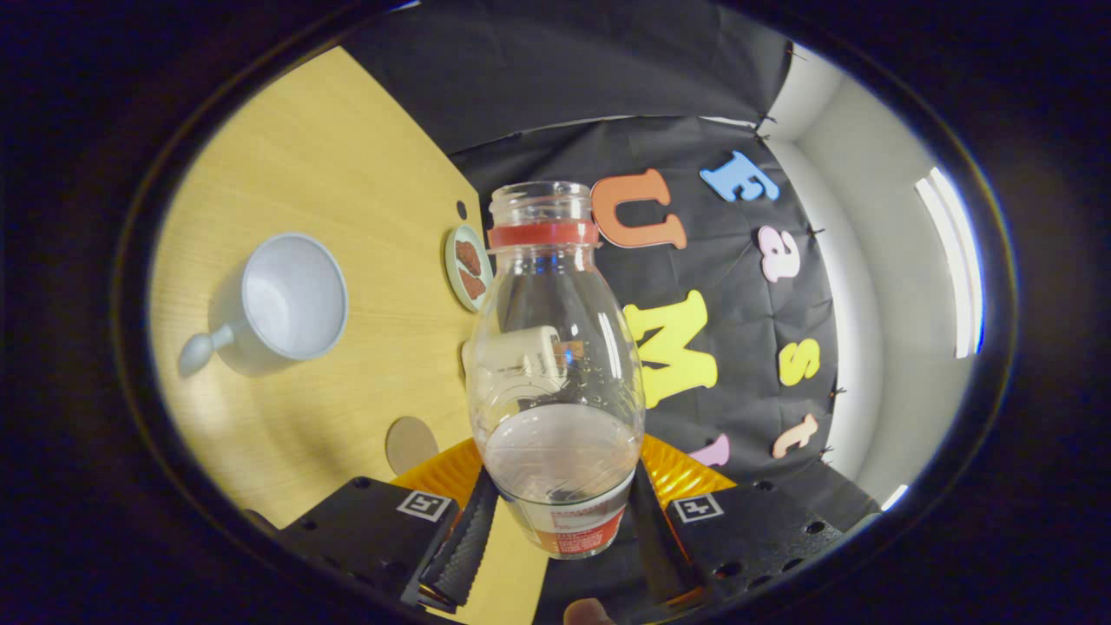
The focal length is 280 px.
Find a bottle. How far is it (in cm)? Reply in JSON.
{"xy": [549, 350], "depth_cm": 8.5}
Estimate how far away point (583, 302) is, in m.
0.090
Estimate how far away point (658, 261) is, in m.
0.861
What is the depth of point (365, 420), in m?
0.270
